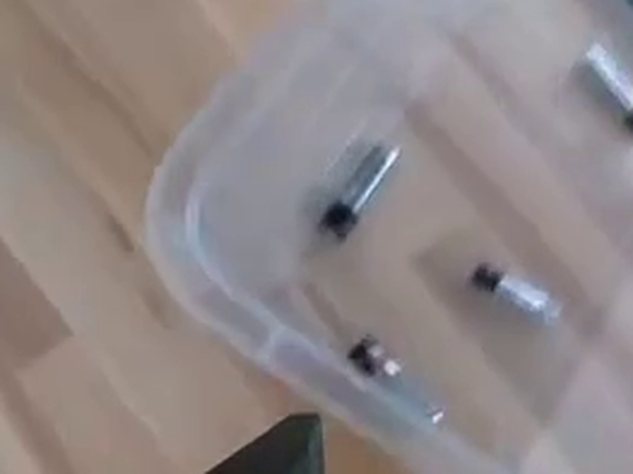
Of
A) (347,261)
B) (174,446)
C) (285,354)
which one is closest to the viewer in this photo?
(285,354)

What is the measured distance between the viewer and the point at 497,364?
351 millimetres

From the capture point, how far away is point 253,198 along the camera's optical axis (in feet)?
1.207

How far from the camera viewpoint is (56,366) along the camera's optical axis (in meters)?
0.343

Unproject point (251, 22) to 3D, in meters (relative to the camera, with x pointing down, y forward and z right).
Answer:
(-0.102, 0.393, -0.029)

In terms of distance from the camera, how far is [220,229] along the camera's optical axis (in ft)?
1.191

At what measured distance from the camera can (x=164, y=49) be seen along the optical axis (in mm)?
386

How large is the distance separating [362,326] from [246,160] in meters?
0.094

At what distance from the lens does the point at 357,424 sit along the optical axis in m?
0.341

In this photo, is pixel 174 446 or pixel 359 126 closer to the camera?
pixel 174 446

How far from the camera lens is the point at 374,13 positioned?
1.304ft

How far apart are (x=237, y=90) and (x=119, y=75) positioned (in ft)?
0.175

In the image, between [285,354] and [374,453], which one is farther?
[374,453]

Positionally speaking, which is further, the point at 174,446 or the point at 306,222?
the point at 306,222

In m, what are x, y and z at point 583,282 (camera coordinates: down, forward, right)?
(0.022, 0.364, 0.129)

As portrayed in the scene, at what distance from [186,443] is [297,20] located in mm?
207

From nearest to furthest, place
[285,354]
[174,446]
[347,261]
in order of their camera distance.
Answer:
[285,354] < [174,446] < [347,261]

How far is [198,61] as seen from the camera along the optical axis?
38.6 cm

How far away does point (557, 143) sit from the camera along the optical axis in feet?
1.258

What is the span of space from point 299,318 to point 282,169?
0.232ft

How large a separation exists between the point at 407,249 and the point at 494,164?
62 mm

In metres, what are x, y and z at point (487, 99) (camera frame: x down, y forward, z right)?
(-0.068, 0.388, 0.086)

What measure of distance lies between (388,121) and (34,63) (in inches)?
6.41
